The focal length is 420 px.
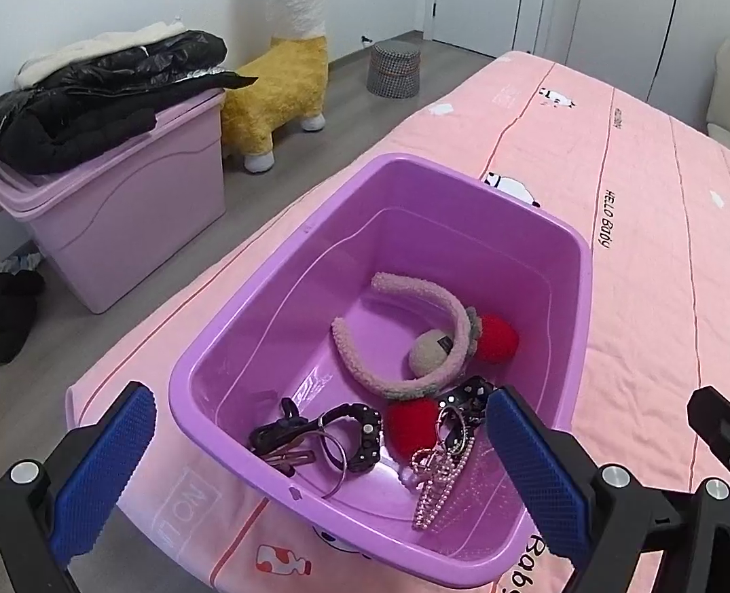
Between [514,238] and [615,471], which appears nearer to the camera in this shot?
[615,471]

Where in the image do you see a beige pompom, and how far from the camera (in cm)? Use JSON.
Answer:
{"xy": [433, 348], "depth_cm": 45.9}

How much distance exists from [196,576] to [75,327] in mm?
986

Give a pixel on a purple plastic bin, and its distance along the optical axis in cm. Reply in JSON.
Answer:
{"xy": [566, 250], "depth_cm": 40.0}

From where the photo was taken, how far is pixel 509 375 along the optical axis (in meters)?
0.44

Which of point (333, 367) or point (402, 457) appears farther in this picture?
point (333, 367)

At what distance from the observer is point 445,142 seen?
2.631 feet

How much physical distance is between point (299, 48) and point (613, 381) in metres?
1.56

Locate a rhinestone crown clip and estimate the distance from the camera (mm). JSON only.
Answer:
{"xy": [440, 484], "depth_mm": 384}

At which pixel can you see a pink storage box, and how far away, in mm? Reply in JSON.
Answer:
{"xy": [131, 202], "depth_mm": 934}

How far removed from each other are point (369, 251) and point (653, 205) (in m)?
0.72

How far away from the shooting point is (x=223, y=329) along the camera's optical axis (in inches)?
10.72

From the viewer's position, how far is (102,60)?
0.79m

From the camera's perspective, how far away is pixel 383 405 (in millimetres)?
446

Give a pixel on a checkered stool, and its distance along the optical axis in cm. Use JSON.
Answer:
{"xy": [392, 70], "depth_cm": 186.0}

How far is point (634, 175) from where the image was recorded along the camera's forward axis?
0.83 meters

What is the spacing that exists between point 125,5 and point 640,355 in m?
1.69

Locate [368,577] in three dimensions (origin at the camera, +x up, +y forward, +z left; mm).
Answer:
(-270, 334, -10)

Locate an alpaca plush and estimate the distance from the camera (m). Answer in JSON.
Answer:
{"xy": [287, 53], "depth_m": 1.429}

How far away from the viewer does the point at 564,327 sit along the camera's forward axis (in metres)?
0.34

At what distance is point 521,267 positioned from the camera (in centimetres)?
44.9

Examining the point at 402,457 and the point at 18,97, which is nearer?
the point at 402,457

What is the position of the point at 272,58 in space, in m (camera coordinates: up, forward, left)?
(0.935, 1.413, 0.347)
